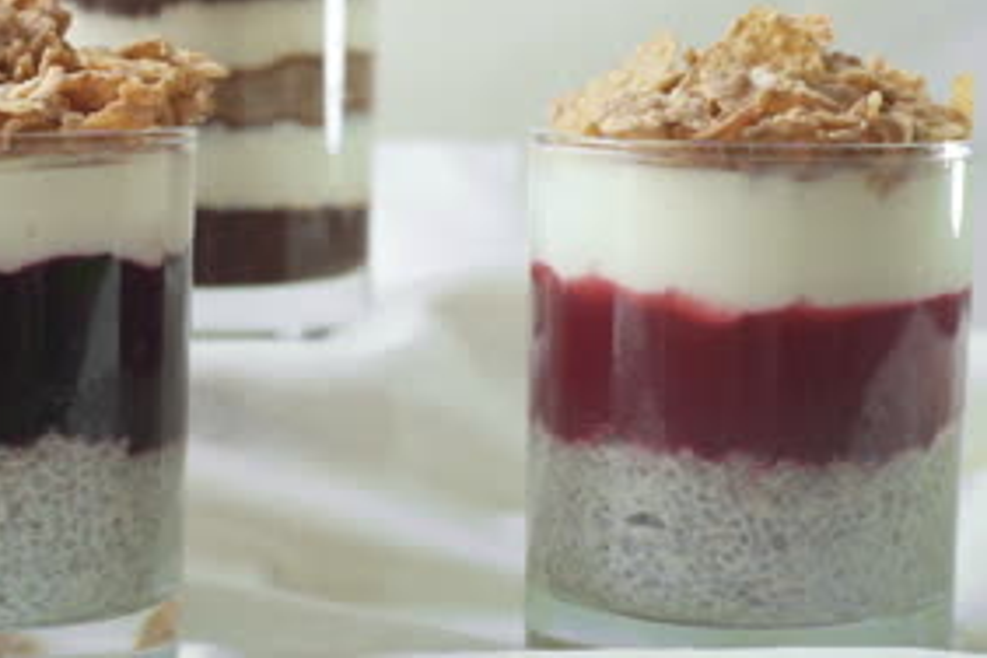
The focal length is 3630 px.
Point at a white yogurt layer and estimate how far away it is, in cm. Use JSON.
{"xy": [754, 229], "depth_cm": 61.6}
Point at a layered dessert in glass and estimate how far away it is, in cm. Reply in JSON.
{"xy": [747, 348], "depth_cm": 62.2}
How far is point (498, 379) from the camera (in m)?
0.829
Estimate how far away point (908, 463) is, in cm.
63.2
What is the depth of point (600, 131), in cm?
63.1
